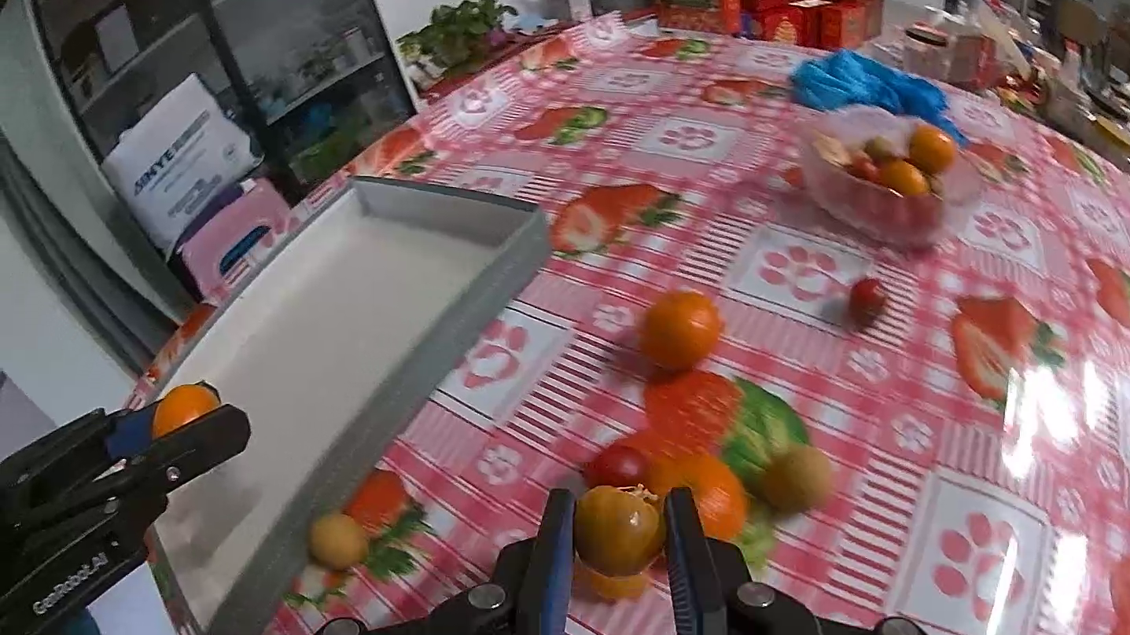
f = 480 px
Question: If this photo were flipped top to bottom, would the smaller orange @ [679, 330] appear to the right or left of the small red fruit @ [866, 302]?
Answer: Left

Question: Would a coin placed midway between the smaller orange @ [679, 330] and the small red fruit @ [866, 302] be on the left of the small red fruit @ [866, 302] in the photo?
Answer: Yes

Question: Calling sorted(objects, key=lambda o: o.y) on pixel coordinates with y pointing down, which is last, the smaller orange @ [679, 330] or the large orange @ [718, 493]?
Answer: The large orange

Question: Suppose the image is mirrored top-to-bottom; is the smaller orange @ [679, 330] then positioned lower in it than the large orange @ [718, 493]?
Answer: Yes

